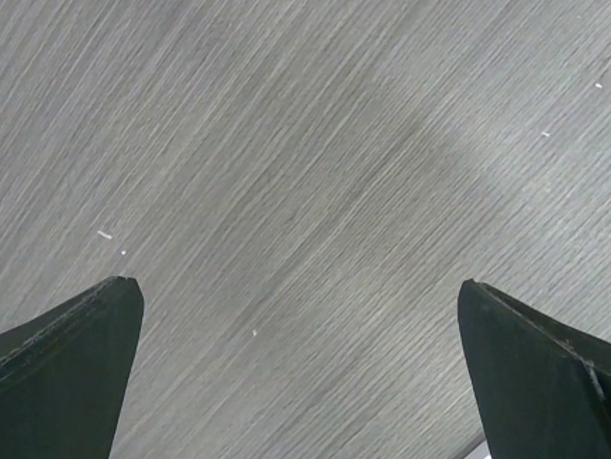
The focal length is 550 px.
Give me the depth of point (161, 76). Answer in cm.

Approx. 34.1 centimeters.

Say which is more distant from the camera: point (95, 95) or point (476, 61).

Point (95, 95).

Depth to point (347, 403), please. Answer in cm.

Approx. 33.5 centimeters.

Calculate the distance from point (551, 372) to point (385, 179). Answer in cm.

Approx. 22.5 centimeters.

